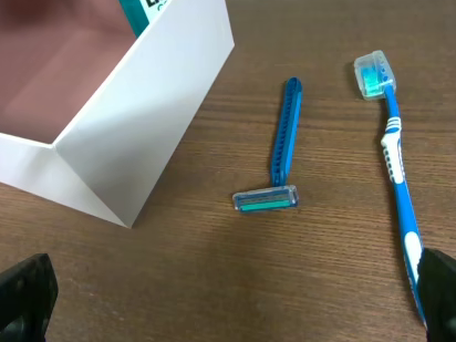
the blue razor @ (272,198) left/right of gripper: Right
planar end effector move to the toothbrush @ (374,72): 11 centimeters to the right and 1 centimeter up
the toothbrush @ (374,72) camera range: 26 centimeters
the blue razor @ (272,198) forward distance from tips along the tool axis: 11 centimeters
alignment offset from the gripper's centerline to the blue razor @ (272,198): 3 centimeters to the right and 5 centimeters down
